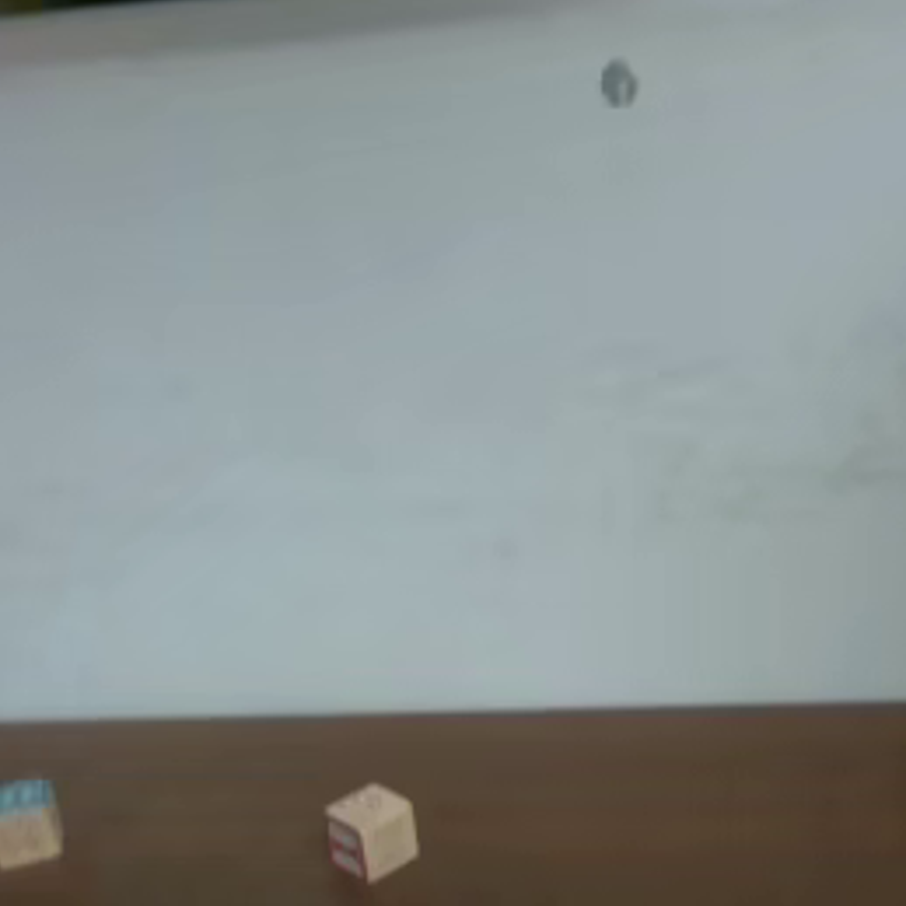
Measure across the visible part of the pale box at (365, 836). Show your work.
Real size ~ 4.4 cm
Endpoints: (330, 856), (410, 812)
Apparent size = sqrt((410 - 330)**2 + (856 - 812)**2) = 91 px
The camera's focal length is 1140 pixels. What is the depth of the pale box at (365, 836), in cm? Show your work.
Distance from the camera = focal length * real size / apparent size = 1140 * 4.4 / 91 = 55.1 cm
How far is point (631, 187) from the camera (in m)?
0.573
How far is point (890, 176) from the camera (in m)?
0.561
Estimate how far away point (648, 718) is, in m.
0.670
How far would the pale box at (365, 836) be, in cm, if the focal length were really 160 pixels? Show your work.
Distance from the camera = focal length * real size / apparent size = 160 * 4.4 / 91 = 7.7 cm
